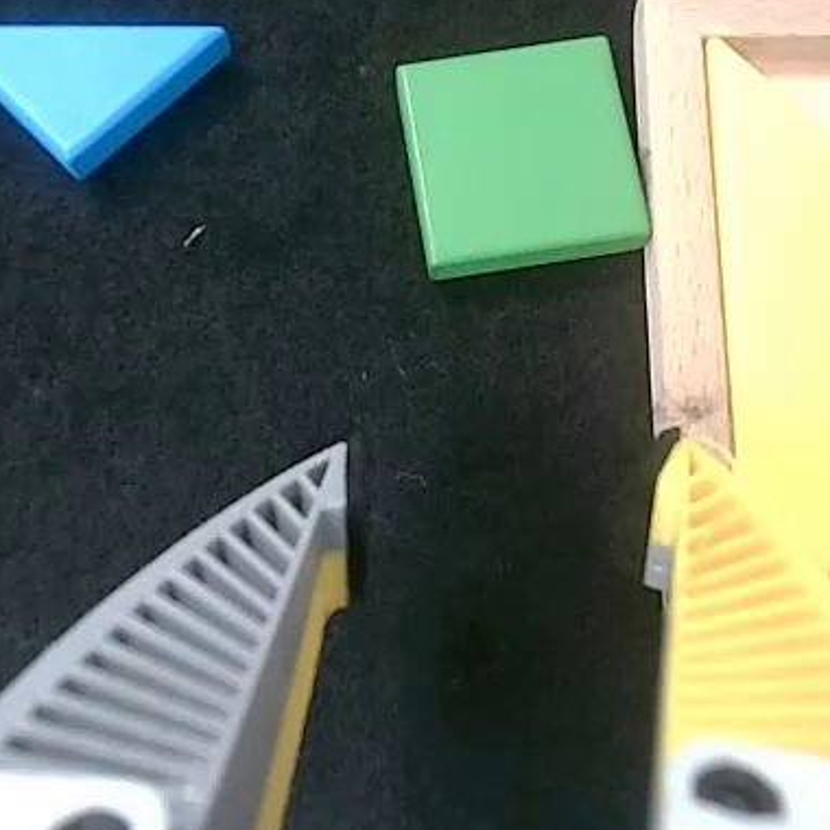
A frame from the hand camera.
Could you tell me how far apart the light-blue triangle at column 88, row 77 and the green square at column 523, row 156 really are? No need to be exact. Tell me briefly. About 7 centimeters.
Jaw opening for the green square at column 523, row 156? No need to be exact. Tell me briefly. I'd put it at 3 centimeters.
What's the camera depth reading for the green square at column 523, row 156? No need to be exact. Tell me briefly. Around 16 centimeters.
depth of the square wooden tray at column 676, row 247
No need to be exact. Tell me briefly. That's 15 centimeters.
